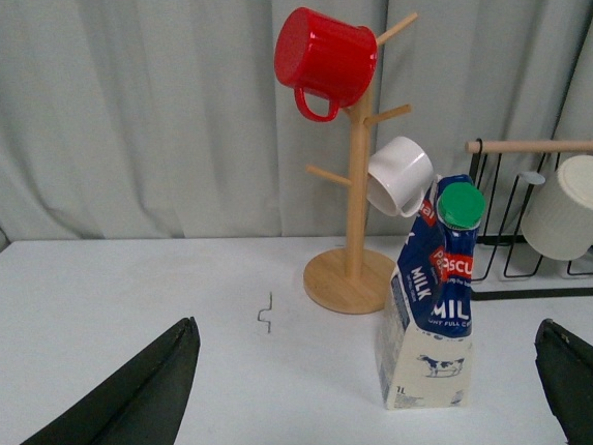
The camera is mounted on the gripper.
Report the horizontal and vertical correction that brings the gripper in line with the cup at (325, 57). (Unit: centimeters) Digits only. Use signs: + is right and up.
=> -0.5, 2.7
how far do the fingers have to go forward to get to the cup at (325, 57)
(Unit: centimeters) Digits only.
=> 28.3
